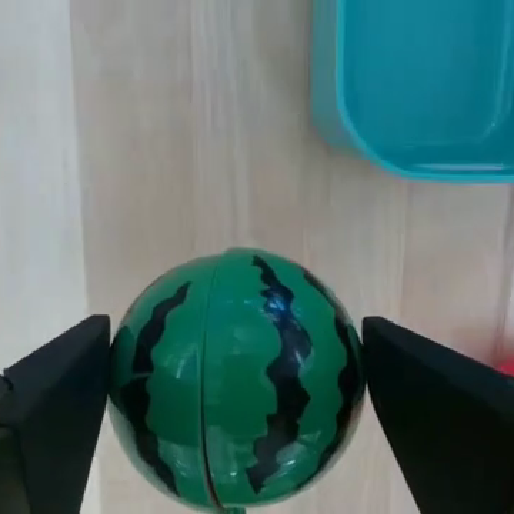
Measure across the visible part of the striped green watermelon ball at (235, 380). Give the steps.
True size ≈ 5.4 cm
Opposite edges: (113, 421), (358, 339)
Size in the image = √((358 − 113)² + (421 − 339)²) = 258 px
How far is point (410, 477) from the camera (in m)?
0.087
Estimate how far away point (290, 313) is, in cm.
9.1
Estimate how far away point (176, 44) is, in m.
0.186
